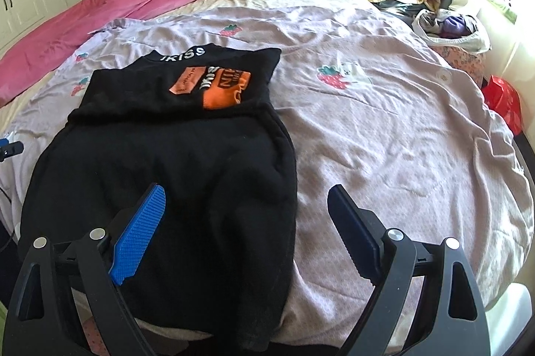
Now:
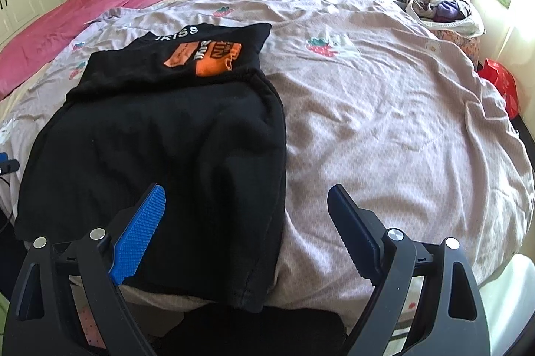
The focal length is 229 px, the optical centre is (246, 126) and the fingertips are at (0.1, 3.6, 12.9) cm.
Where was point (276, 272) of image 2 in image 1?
[282, 317]
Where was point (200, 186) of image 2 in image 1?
[209, 236]
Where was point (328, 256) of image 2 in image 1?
[332, 304]
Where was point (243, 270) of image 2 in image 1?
[251, 318]
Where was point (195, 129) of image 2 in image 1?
[204, 172]
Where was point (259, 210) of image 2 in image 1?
[268, 264]
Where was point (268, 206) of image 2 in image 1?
[277, 259]
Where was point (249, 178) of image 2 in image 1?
[259, 232]
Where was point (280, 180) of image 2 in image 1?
[290, 233]
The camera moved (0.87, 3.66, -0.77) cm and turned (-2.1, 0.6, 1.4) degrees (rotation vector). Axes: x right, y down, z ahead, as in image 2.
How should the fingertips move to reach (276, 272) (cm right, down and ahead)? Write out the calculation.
Same point in image 1: (282, 317)
Lens distortion: too large to triangulate
Estimated depth ≈ 14.9 cm
Right of the camera ≈ 2.3 cm
Down from the camera ≈ 11.3 cm
From the fingertips = (right, down, depth) − fingertips = (2.3, 11.3, 14.9) − (0.1, 3.6, 12.9) = (2.2, 7.7, 2.0) cm
Is that point where the fingertips would close? no
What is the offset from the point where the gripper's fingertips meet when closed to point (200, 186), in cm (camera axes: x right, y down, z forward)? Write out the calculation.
Same point in image 1: (209, 236)
Lens distortion: too large to triangulate
Estimated depth ≈ 19.3 cm
Right of the camera ≈ -4.1 cm
Down from the camera ≈ 5.2 cm
From the fingertips = (right, down, depth) − fingertips = (-4.1, 5.2, 19.3) − (0.1, 3.6, 12.9) = (-4.2, 1.6, 6.4) cm
Is that point where the fingertips would close? no
